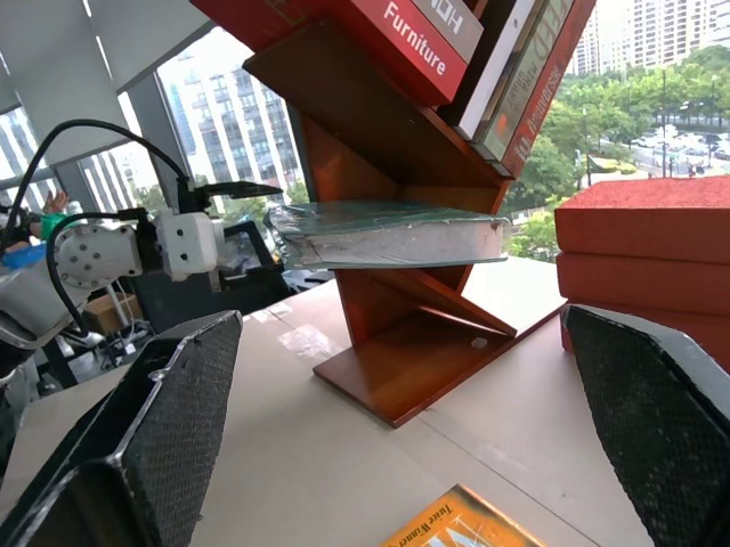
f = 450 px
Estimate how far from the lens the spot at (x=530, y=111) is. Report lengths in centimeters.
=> 39.0 cm
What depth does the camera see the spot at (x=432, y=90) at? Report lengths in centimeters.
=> 33.0 cm
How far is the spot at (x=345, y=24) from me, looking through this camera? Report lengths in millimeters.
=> 300 mm
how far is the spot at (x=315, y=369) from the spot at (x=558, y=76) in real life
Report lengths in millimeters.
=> 390 mm
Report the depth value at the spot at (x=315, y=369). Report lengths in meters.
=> 0.526 m
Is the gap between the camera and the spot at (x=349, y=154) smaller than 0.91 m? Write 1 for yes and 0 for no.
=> 1
